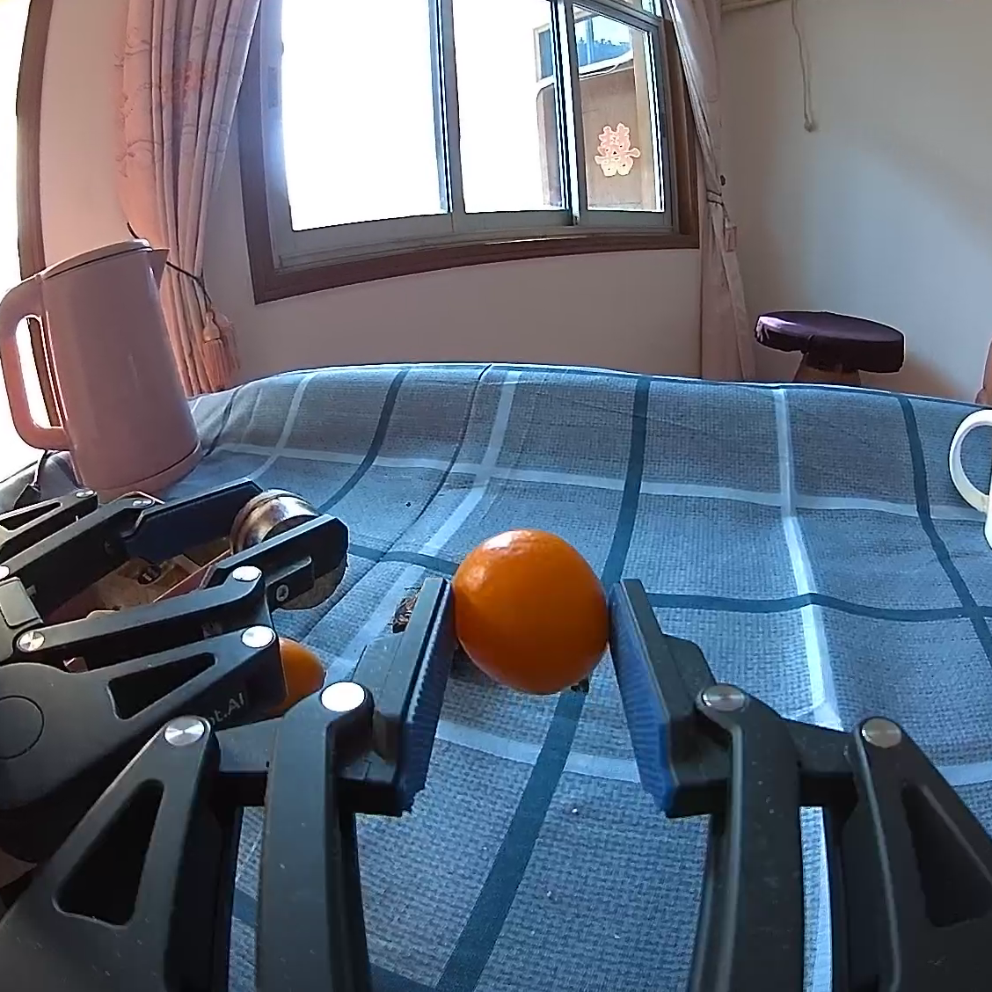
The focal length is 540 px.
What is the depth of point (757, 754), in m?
0.062
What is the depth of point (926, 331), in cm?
180.1
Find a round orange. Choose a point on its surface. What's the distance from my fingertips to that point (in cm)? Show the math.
Where the fingertips would meet: pixel (531, 602), depth: about 12.9 cm
Round orange: pixel (528, 601), depth: about 11.1 cm
Forward = object depth - fingertip depth = 11.1 - 12.9 = -1.8 cm
Right of the fingertips: about -0.1 cm
Down from the fingertips: about -0.6 cm
Distance = sqrt(forward^2 + right^2 + down^2) = sqrt((-1.8)^2 + (-0.1)^2 + (-0.6)^2) = 1.9 cm
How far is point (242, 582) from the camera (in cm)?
12.0
